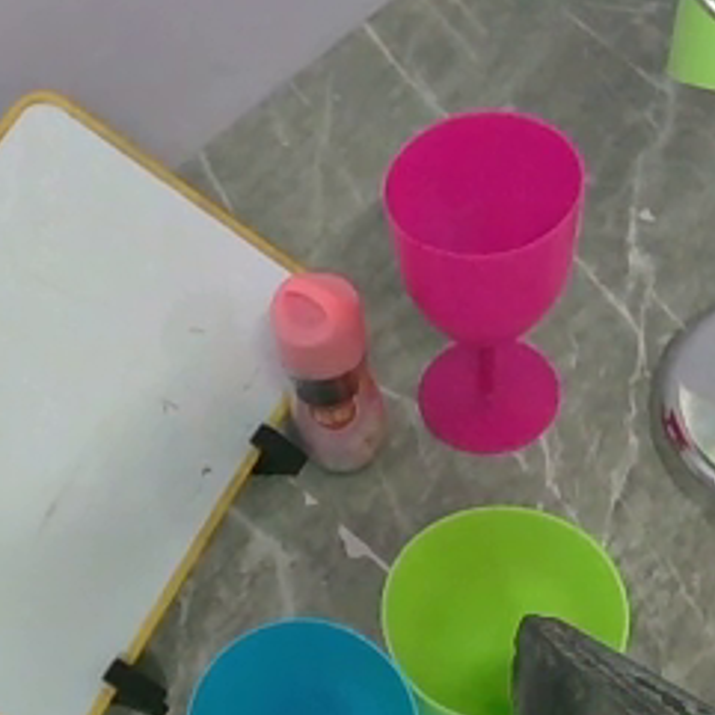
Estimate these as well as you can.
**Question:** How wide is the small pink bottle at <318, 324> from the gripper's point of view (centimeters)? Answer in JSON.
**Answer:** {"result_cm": 3.5}

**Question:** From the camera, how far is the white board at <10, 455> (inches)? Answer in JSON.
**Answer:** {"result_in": 22.8}

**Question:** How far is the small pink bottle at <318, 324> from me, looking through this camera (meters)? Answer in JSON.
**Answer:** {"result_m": 0.523}

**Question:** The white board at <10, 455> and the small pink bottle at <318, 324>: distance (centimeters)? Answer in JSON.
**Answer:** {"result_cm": 16.8}

